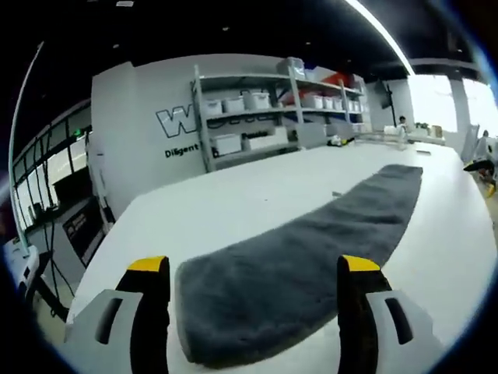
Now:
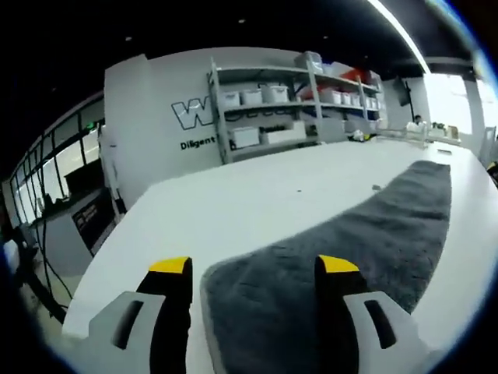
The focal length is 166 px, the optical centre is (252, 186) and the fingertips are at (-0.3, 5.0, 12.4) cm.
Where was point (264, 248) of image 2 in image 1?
[223, 249]
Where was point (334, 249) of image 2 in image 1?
[278, 251]
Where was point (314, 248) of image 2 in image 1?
[262, 250]
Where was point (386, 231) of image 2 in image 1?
[330, 235]
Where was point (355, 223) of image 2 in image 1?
[303, 228]
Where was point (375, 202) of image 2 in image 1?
[328, 209]
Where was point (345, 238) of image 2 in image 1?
[289, 242]
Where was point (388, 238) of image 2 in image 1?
[330, 242]
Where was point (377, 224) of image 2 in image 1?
[324, 229]
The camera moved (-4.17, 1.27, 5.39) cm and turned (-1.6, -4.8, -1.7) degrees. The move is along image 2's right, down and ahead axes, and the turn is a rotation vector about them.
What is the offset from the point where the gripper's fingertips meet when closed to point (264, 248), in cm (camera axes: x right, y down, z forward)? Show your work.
Same point in image 1: (223, 249)
Lens distortion: too large to triangulate
Depth by eye ≈ 19.0 cm
Right of the camera ≈ 1.5 cm
Down from the camera ≈ 7.5 cm
From the fingertips = (right, down, depth) - fingertips = (1.5, 7.5, 19.0) - (-0.3, 5.0, 12.4) = (1.8, 2.5, 6.6) cm
Between the fingers? no
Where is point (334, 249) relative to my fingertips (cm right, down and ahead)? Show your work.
Same point in image 1: (278, 251)
Lens distortion: too large to triangulate
Depth by eye ≈ 16.1 cm
Right of the camera ≈ 9.2 cm
Down from the camera ≈ 7.2 cm
From the fingertips = (right, down, depth) - fingertips = (9.2, 7.2, 16.1) - (-0.3, 5.0, 12.4) = (9.5, 2.2, 3.7) cm
Between the fingers? no
